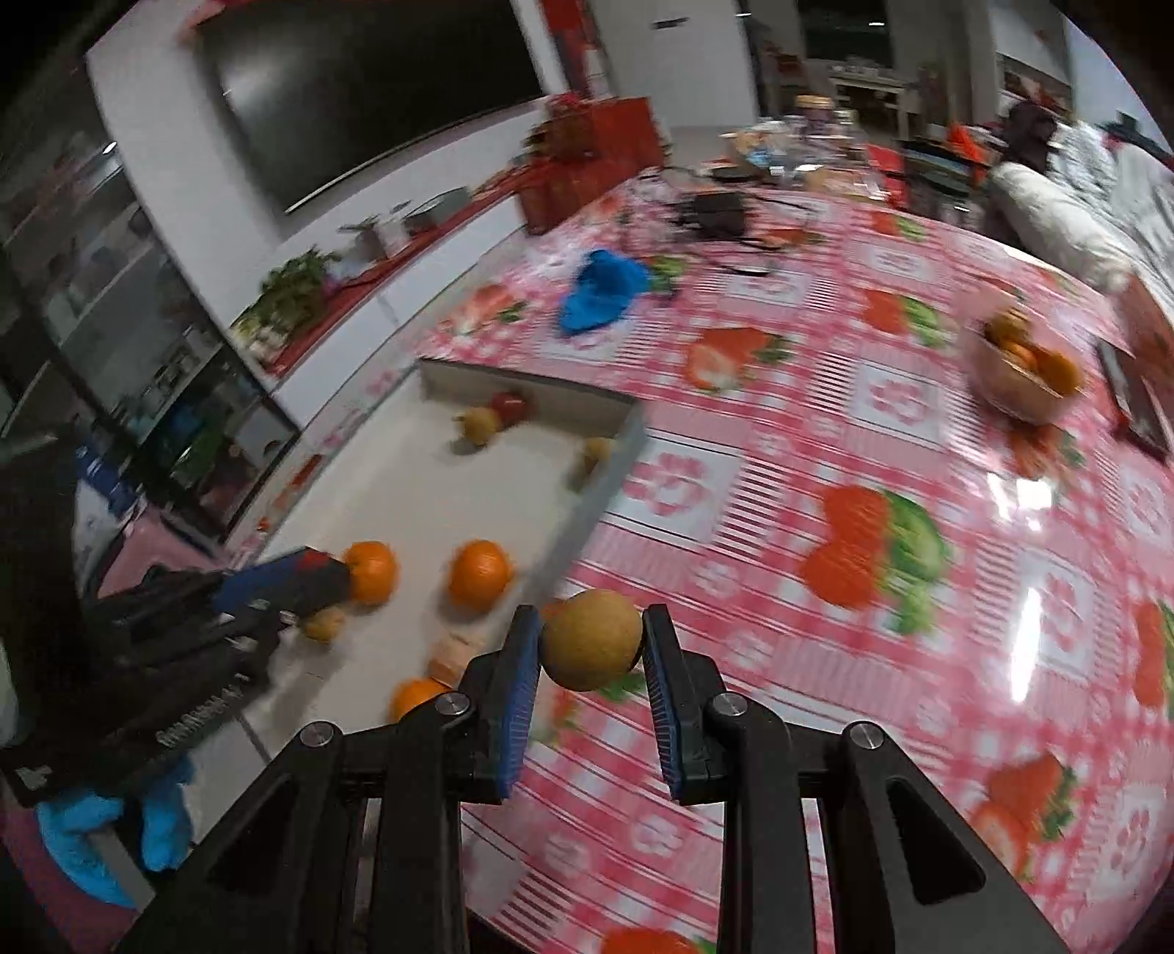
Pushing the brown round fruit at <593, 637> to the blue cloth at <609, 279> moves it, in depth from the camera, farther
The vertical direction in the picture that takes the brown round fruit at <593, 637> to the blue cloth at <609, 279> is up.
